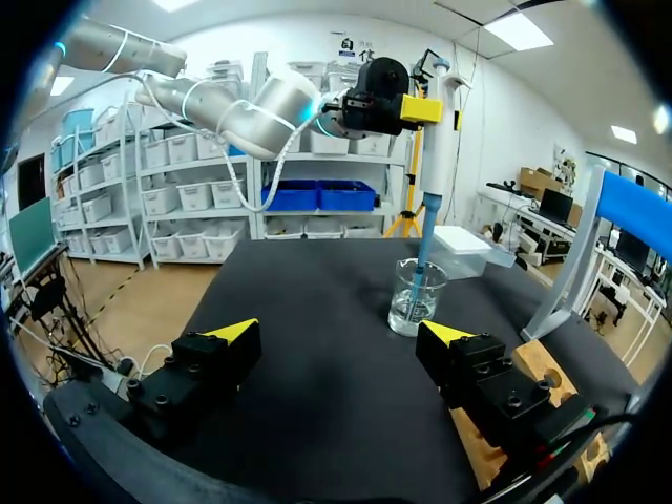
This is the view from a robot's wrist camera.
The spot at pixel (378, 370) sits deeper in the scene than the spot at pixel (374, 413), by 49mm.
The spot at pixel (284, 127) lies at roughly 331mm from the camera.
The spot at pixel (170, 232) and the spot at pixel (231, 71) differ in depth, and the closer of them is the spot at pixel (231, 71).
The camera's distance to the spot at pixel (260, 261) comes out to 422mm.
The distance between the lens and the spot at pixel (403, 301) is 242mm.
